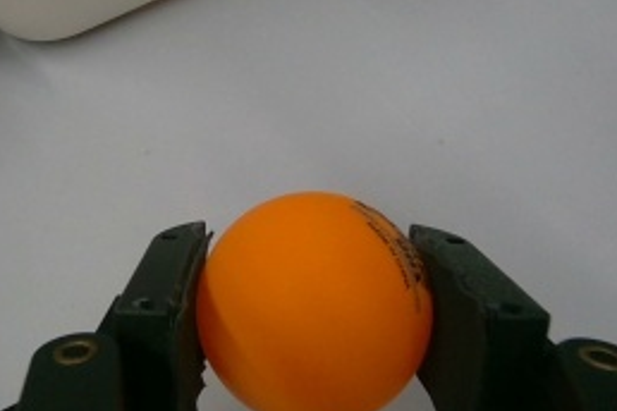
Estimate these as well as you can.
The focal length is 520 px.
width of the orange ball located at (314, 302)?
36 millimetres
